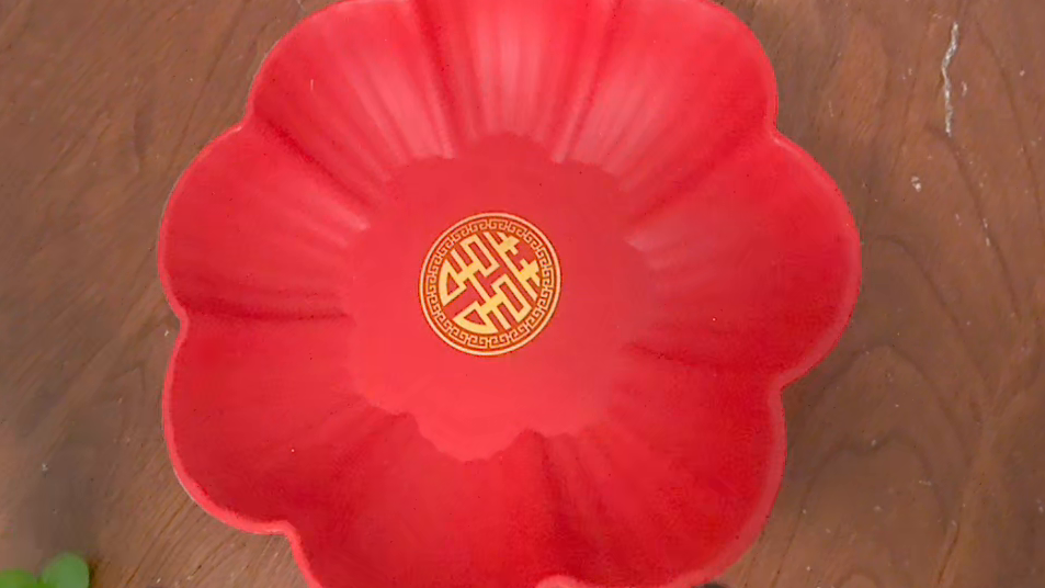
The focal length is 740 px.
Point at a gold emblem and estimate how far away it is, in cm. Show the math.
Position in the image: (489, 275)
Edge pixels: (490, 213), (490, 355)
Apparent span = 355 - 213 = 142 px
True span ≈ 6.0 cm
Depth = focal length × true span / apparent span = 740 × 6.0 / 142 = 31.3 cm
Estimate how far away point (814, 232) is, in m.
0.247
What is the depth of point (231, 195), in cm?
32.0
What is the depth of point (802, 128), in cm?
31.5
